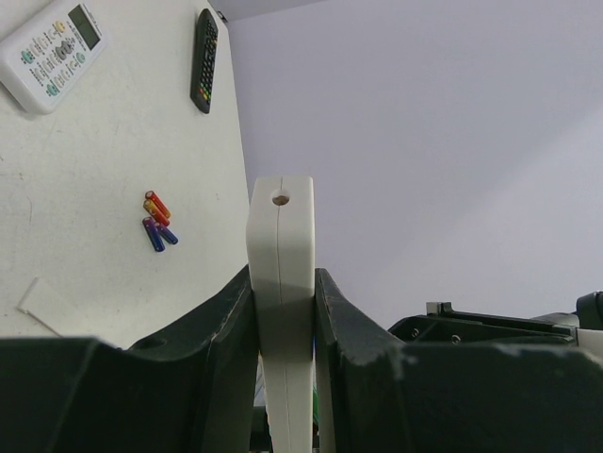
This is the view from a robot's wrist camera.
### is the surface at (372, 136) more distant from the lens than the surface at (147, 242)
Yes

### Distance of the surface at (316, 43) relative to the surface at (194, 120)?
Just about 397 millimetres.

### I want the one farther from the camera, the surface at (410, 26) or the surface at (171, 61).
The surface at (410, 26) sits farther back.

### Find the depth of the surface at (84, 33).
About 321 millimetres.

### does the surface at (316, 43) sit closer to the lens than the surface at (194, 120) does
No

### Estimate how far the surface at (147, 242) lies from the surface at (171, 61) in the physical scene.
Somewhere around 275 millimetres.

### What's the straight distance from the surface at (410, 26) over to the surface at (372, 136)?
Roughly 245 millimetres in a straight line.

